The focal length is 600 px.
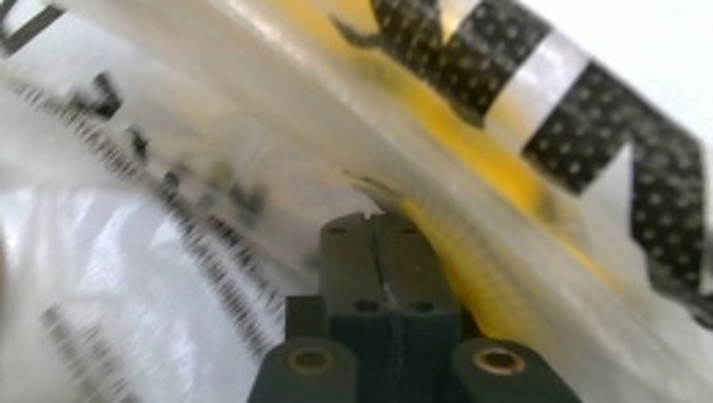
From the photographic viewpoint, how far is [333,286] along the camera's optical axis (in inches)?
3.38

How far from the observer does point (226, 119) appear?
14.2 cm

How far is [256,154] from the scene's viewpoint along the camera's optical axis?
0.14m

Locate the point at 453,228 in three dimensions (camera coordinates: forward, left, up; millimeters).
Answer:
(110, -17, -5)

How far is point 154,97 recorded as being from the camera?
0.14 meters

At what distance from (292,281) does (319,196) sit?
0.068 feet

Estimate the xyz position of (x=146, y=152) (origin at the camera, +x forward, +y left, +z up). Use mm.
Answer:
(146, 52, 12)

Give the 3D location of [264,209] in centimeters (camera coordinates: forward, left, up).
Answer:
(13.7, 2.1, -0.2)

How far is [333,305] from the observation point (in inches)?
3.19

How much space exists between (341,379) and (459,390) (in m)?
0.01

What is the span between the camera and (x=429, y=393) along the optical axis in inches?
3.12

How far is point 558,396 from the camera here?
0.06 meters

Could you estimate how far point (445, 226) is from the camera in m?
0.11

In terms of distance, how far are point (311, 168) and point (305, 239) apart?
0.054 feet

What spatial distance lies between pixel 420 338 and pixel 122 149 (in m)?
0.10

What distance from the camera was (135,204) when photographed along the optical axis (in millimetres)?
151
